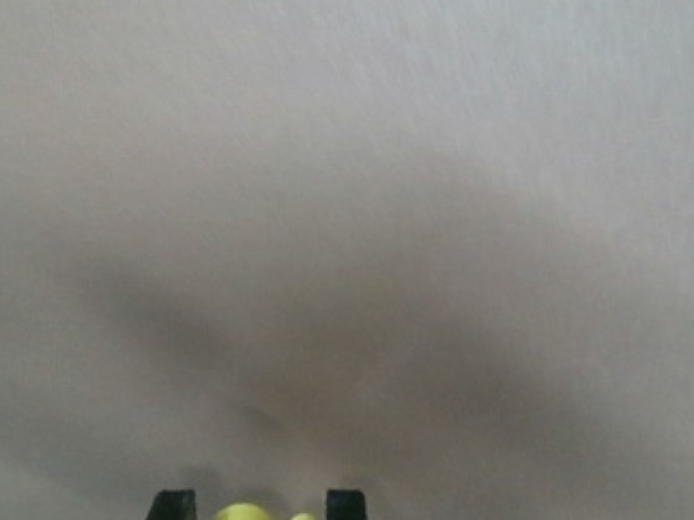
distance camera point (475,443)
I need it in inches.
6.8 inches
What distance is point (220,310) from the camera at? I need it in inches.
6.7 inches
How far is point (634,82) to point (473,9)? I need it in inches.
1.3 inches
